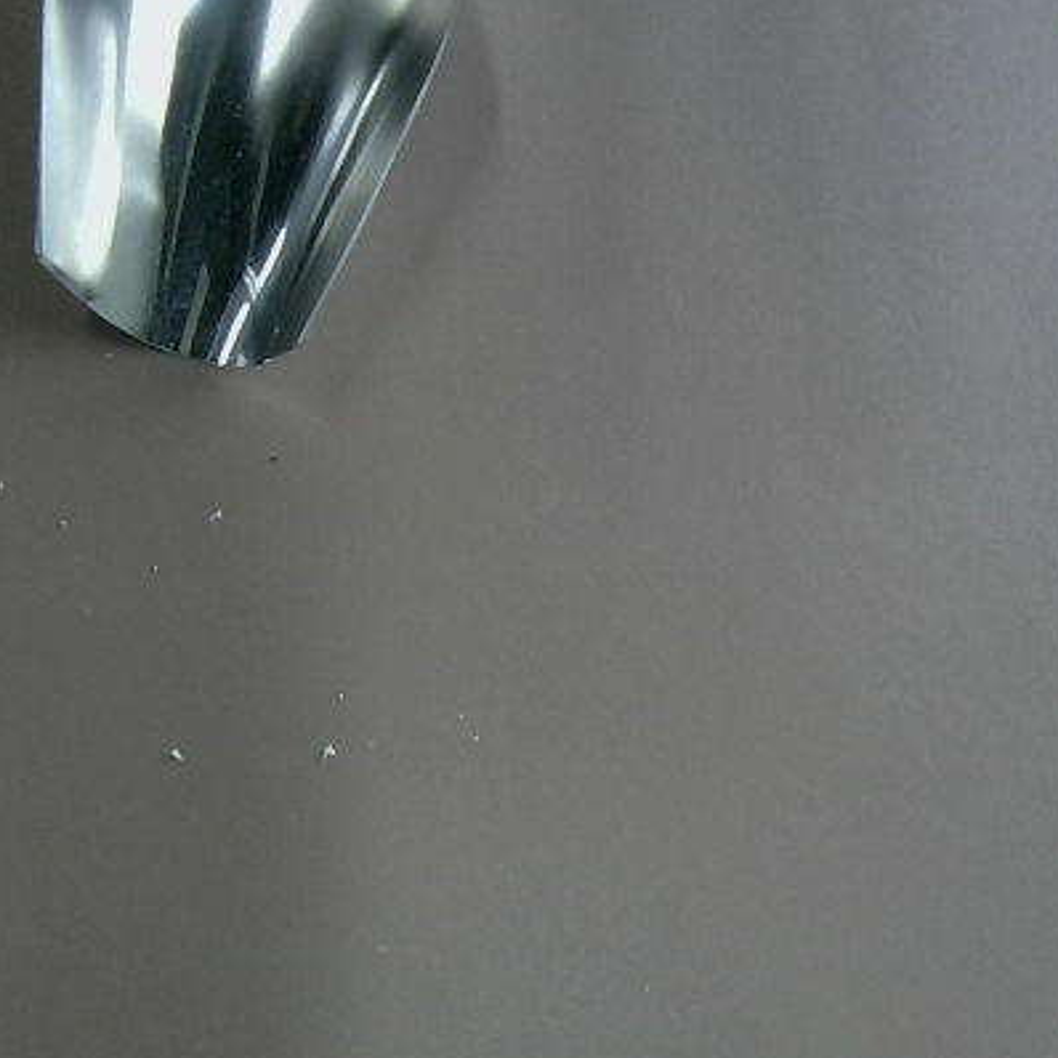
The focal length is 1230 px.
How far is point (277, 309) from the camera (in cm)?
30.2
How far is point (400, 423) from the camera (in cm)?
32.2
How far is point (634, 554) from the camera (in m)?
0.323
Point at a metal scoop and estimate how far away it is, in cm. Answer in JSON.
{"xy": [237, 73], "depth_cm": 29.7}
